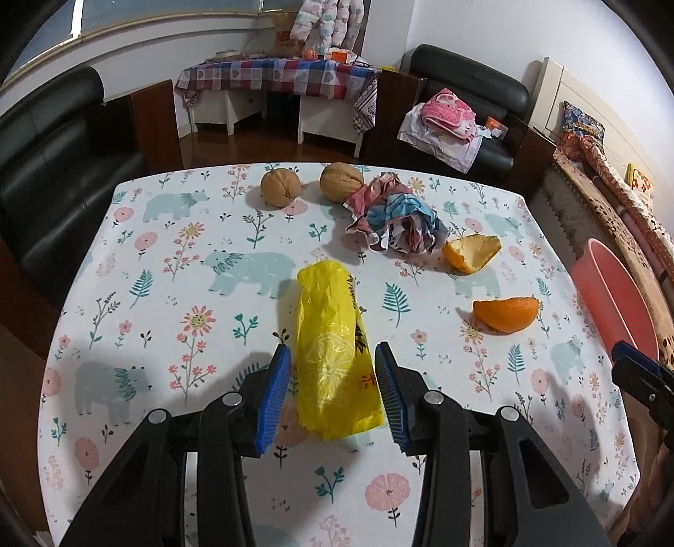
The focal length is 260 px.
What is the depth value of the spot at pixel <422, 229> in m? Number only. 0.170
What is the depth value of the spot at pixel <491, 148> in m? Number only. 0.933
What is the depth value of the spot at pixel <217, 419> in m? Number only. 0.065
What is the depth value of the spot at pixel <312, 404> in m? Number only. 0.103
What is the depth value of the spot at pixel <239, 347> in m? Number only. 0.136
